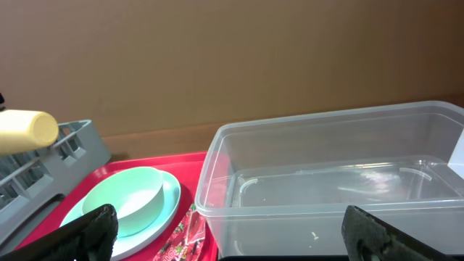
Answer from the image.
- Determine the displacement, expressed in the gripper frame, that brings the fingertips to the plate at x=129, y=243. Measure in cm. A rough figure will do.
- Left: 13 cm, down: 18 cm, forward: 14 cm
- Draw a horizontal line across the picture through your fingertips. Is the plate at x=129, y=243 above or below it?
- Below
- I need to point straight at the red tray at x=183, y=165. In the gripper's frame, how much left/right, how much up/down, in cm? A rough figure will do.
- Left: 10 cm, down: 19 cm
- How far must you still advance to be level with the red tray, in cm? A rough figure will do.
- About 32 cm
